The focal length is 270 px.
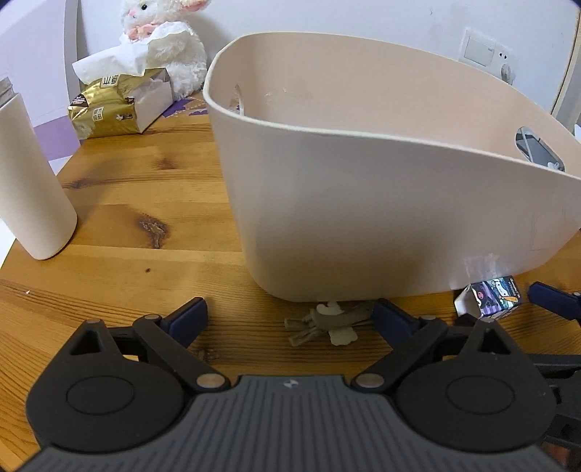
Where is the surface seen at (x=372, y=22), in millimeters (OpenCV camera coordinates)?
(148, -393, 366)

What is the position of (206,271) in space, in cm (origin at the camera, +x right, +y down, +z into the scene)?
(-5.6, 2.3, 17.1)

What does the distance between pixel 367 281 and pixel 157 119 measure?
0.343 m

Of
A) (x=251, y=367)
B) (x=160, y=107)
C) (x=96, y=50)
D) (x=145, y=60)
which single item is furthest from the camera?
(x=96, y=50)

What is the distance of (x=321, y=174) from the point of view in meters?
0.072

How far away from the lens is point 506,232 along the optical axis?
100 millimetres

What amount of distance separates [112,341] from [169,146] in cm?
25.0

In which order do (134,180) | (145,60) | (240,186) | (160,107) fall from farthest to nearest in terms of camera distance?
(160,107) → (145,60) → (134,180) → (240,186)

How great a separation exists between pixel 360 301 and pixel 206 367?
0.104 metres

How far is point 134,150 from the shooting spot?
0.872 ft

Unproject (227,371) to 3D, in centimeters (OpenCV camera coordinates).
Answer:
(-3.5, 7.3, 13.1)

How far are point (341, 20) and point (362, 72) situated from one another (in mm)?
280

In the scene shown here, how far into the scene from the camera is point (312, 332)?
14.6 centimetres

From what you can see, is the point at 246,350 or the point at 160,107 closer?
the point at 246,350

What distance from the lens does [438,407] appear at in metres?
0.045

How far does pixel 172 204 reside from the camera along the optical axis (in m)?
0.209

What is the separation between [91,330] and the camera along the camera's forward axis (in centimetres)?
7.4

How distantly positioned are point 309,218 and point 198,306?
77mm

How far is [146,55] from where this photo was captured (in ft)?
0.848

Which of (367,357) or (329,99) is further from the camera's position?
(329,99)

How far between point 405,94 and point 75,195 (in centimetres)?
36.0

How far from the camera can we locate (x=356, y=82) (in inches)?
8.82

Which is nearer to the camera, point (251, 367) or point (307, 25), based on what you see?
point (251, 367)
